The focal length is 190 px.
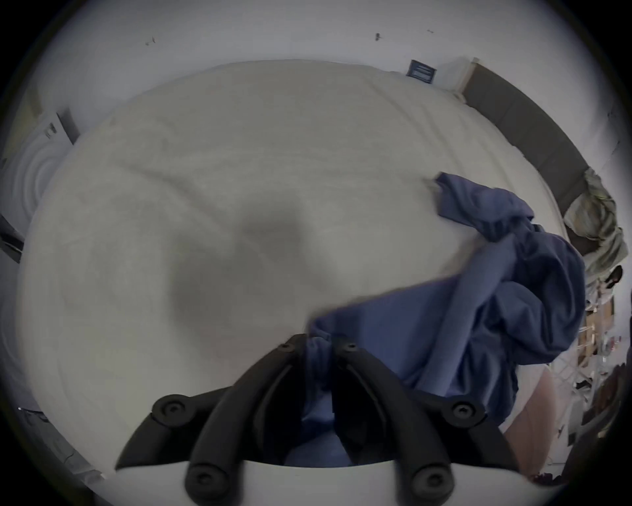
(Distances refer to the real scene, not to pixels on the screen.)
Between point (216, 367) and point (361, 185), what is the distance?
0.186 m

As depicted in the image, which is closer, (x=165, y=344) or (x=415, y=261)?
(x=165, y=344)

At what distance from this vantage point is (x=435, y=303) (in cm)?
13.1

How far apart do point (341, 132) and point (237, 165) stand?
131mm

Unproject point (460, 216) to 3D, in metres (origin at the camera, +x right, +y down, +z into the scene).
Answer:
(0.155, -0.040, 0.162)

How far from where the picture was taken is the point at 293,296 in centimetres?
11.9

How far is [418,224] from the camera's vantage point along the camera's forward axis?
157 millimetres

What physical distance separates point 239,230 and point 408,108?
41.4 cm

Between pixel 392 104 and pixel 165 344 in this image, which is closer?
pixel 165 344

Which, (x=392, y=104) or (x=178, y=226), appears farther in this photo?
(x=392, y=104)

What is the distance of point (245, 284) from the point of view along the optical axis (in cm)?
11.8

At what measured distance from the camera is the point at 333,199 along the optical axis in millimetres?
154

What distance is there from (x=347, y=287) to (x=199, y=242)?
11.4 centimetres

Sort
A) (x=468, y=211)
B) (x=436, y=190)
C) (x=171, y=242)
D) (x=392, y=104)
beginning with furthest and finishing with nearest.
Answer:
(x=392, y=104) > (x=436, y=190) > (x=468, y=211) > (x=171, y=242)

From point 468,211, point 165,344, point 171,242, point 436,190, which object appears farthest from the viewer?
point 436,190

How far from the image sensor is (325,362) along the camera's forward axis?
0.088m

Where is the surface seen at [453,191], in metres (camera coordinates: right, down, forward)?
(0.151, -0.068, 0.163)

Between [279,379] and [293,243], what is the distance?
9.1cm

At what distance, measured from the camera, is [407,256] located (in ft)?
0.467

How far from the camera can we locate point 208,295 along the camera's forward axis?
0.365 feet

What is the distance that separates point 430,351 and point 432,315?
0.029 meters

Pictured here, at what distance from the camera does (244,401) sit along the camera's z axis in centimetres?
4.7

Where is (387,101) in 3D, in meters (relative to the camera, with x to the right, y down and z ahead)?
(0.148, -0.314, 0.287)
